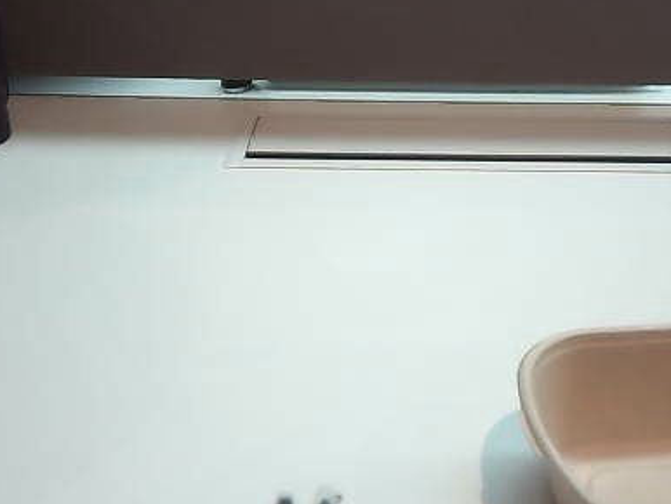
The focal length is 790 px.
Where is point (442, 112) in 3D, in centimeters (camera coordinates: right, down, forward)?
(9.3, -12.2, 68.0)

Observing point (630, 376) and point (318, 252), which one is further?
point (318, 252)

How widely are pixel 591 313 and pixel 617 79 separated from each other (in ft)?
1.070

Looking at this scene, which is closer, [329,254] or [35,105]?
[329,254]

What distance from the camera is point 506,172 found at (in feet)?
1.874

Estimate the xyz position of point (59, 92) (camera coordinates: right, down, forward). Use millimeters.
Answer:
(-241, -140, 706)

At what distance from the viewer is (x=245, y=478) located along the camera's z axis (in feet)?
1.053

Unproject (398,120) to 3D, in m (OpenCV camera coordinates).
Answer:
(0.054, -0.111, 0.659)

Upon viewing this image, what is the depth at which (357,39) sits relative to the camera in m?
0.656

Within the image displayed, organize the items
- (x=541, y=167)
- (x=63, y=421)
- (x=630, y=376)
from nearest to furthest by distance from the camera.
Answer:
(x=630, y=376) → (x=63, y=421) → (x=541, y=167)

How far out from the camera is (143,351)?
0.393m

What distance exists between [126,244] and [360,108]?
0.276m

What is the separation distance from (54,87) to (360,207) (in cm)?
33.6

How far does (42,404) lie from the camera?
14.25 inches

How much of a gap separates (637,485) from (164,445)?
192mm

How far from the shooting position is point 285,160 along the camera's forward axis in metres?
0.592

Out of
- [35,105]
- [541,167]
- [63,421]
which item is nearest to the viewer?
[63,421]

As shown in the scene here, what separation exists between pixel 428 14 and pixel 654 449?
1.395 feet

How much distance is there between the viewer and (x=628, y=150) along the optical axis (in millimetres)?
605

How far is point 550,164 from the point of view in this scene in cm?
58.3

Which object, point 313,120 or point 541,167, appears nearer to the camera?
point 541,167

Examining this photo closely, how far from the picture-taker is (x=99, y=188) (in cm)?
55.2

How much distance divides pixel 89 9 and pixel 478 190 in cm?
35.7
